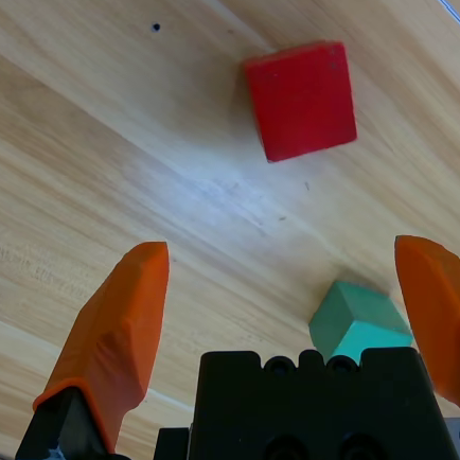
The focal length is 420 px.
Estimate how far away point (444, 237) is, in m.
0.253
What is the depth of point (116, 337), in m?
0.098
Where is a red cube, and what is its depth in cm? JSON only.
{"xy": [301, 89], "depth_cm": 16.6}
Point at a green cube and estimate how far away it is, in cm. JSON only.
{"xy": [357, 318], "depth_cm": 22.6}
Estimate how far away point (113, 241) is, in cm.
23.3
